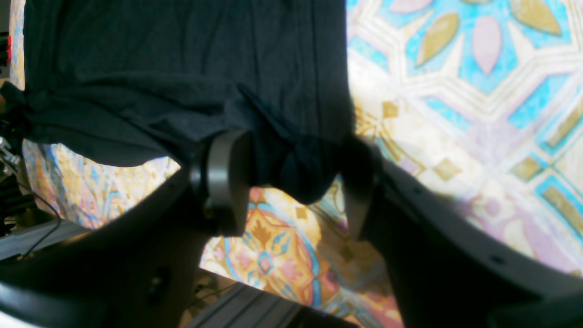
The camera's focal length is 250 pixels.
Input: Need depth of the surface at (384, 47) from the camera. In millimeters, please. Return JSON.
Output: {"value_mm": 101}
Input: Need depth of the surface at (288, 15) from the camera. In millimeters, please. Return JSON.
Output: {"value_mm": 122}
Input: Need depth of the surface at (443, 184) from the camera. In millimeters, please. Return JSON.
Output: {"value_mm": 99}
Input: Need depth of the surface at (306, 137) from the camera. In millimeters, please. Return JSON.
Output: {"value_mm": 118}
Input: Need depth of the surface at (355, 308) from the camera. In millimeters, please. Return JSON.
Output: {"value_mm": 134}
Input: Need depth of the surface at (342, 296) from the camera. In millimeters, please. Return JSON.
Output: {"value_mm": 137}
